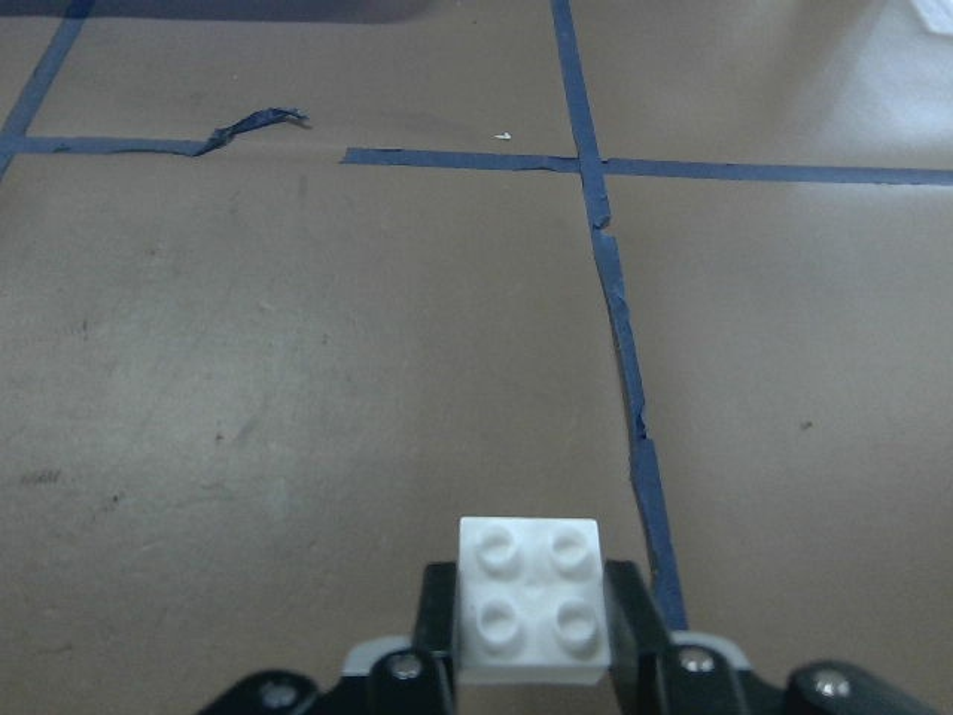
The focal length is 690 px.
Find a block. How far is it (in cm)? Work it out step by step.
Pixel: (530, 602)
Opposite edges: (533, 519), (533, 682)
Size in the image = 682 - 519 = 163 px
True size ≈ 3.4 cm
Distance from the camera = focal length × true size / size in the image = 690 × 3.4 / 163 = 14.4 cm
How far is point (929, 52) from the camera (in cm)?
37.3
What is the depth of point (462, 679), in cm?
14.9
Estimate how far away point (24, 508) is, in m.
0.197
